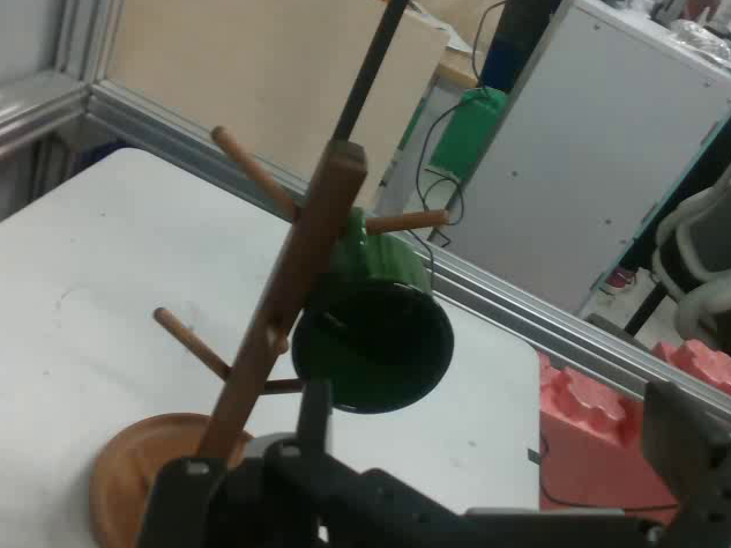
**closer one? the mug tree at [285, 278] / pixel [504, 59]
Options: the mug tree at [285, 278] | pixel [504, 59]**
the mug tree at [285, 278]

